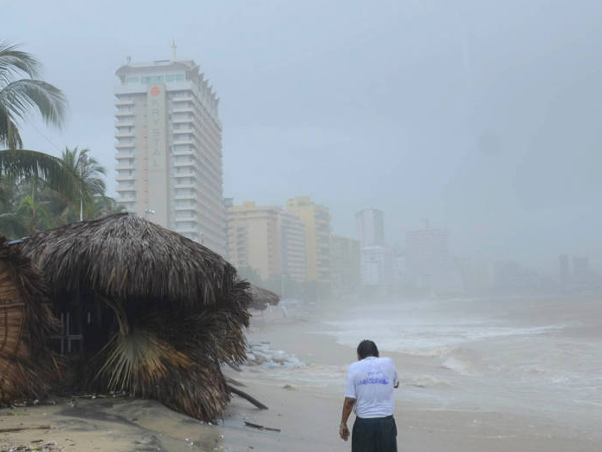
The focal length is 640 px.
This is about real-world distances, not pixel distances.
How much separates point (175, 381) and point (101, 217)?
270 centimetres

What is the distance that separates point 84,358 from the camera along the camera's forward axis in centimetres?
893

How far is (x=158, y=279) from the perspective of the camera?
8.25 meters

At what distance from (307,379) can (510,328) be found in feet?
104

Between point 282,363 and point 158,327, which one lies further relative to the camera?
point 282,363

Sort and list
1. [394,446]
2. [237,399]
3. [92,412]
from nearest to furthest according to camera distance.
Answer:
[394,446] < [92,412] < [237,399]

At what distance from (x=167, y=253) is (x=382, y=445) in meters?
4.33

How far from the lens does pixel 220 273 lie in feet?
30.0

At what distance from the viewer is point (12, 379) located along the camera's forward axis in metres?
7.37

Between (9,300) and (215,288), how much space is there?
276cm

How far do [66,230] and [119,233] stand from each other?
1.05 meters

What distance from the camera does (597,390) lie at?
14788mm

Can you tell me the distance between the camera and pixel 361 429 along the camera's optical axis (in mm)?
5227

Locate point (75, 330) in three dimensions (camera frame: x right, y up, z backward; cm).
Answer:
(-334, -154, -925)

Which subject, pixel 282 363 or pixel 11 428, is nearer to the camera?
pixel 11 428

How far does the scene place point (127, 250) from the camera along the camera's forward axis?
8260 millimetres

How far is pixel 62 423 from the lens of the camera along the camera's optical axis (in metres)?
6.51

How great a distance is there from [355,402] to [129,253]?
4.10 meters

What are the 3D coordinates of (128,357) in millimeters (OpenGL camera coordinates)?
(-2299, -1756, -8361)

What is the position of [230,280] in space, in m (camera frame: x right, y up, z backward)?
(-1.06, -0.82, -9.51)

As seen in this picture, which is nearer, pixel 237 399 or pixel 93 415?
pixel 93 415

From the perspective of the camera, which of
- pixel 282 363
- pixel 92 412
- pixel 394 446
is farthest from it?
pixel 282 363

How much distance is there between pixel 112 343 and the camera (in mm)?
8659
